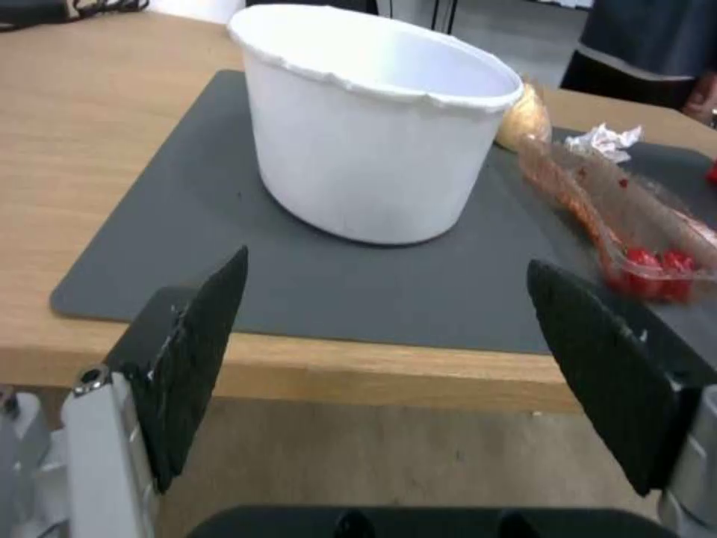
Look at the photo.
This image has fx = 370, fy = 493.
1. From the spot at (468, 379), how far is the spot at (314, 110)? In m, please. Format: JSON
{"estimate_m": 0.153}
2. what is distance of the spot at (86, 269) to the camera
In m, please. Format: JSON
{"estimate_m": 0.216}
3. The spot at (373, 215) and the spot at (86, 269): distance? In m, please. Format: JSON
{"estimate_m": 0.182}
4. distance from camera to the spot at (373, 215)? In m, please. Format: JSON
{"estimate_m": 0.261}
5. How far away from the viewer does the spot at (432, 256) sit? In m, please. Format: JSON
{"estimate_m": 0.280}
6. camera to the spot at (314, 110) distance pls
In m, please. Format: JSON
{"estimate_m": 0.225}
7. Looking at this photo, would you say the spot at (656, 300) is nearer to the camera than the spot at (639, 120)? Format: JSON
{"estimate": true}
